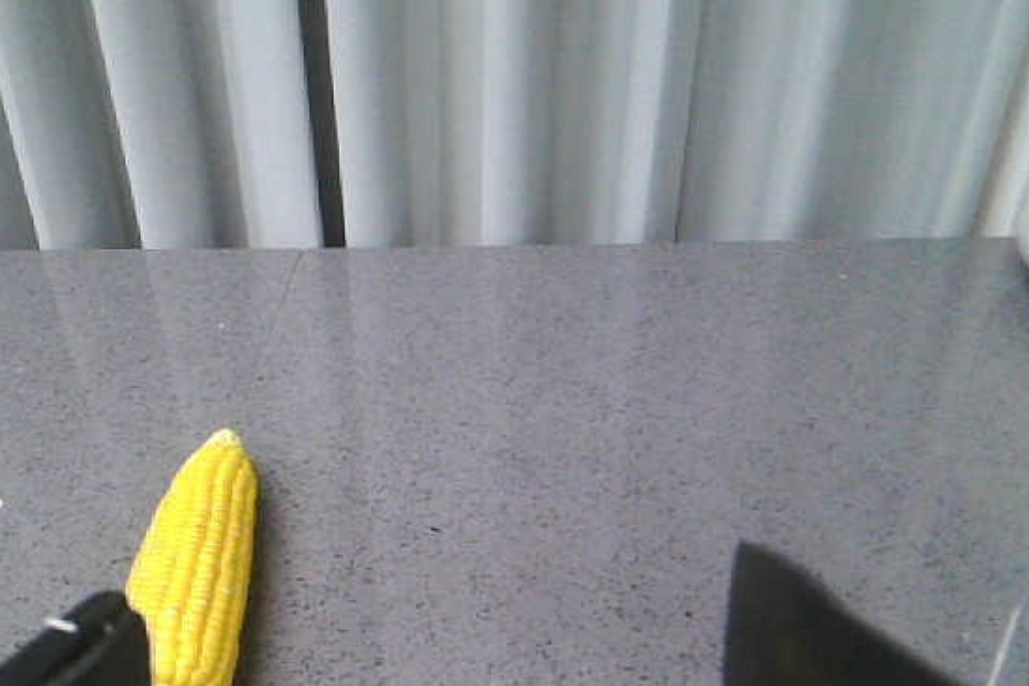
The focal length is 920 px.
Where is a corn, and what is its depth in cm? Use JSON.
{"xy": [188, 583], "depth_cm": 36.7}
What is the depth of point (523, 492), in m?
0.48
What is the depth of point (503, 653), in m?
0.39
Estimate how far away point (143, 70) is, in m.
0.70
